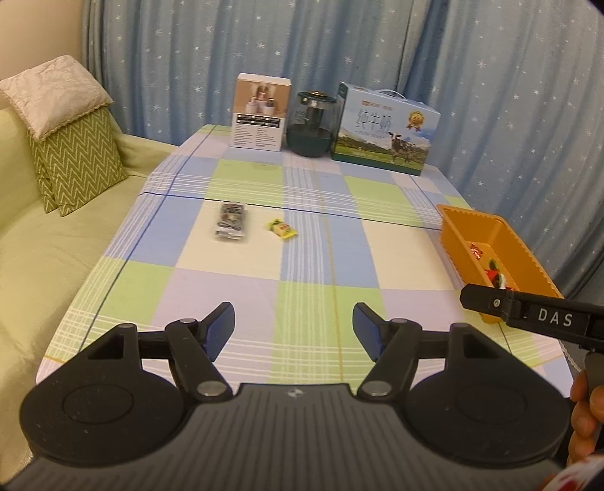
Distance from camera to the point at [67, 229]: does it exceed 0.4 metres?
Yes
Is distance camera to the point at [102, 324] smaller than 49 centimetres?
Yes
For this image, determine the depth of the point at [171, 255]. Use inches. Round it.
It's about 15 inches away.
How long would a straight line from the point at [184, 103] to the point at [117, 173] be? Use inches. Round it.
Around 17 inches.
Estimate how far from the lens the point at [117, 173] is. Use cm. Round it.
106 centimetres, roughly.
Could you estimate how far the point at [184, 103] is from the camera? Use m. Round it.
I'd say 1.10 metres.
